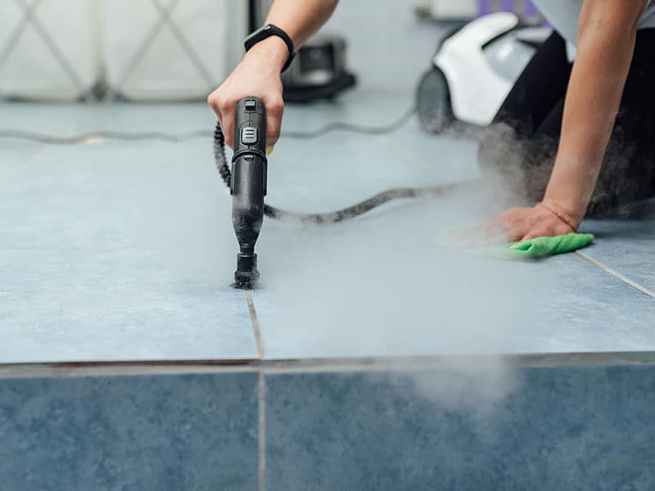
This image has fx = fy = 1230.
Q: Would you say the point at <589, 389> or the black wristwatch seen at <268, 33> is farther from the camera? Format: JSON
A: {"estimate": "black wristwatch seen at <268, 33>"}
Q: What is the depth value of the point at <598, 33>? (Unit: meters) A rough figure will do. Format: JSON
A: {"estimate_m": 1.73}
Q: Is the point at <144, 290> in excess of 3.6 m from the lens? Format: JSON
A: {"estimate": false}
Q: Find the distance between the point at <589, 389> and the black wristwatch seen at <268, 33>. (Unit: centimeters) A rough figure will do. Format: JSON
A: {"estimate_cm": 66}
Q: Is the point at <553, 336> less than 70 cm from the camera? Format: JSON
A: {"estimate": false}
